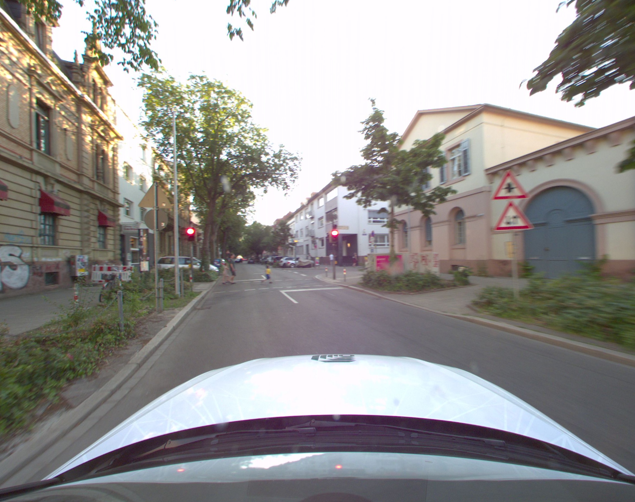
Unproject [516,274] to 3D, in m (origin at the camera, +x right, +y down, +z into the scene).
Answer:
(9.53, 1.11, 12.07)

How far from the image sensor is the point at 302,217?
5130 centimetres

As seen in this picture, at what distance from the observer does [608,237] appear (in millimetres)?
8948

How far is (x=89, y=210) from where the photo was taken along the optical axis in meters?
15.2

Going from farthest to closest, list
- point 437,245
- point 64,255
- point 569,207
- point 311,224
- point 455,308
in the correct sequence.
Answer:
point 311,224, point 437,245, point 64,255, point 569,207, point 455,308

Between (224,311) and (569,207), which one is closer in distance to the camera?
(224,311)

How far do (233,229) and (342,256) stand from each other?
19093 mm

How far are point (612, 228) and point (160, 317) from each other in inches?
583

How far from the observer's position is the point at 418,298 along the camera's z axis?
29.7 ft

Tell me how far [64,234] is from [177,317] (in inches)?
430

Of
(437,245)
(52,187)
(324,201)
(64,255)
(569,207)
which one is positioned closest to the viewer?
(569,207)

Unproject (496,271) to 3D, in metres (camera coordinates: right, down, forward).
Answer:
(9.21, 1.04, 13.04)

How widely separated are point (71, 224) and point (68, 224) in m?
0.27

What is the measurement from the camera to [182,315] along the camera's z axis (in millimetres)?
7161

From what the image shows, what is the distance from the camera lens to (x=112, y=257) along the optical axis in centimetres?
1824

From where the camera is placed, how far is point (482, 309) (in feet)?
21.6

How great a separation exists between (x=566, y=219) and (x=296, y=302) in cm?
1134

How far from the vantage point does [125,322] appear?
16.4 ft

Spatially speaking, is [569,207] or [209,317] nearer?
[209,317]

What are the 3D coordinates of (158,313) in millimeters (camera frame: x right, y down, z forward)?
(-4311, 1684, 7393)

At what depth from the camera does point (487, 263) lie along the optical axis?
1308 centimetres

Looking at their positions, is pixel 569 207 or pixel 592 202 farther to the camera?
pixel 569 207

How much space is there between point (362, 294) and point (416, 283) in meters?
2.37
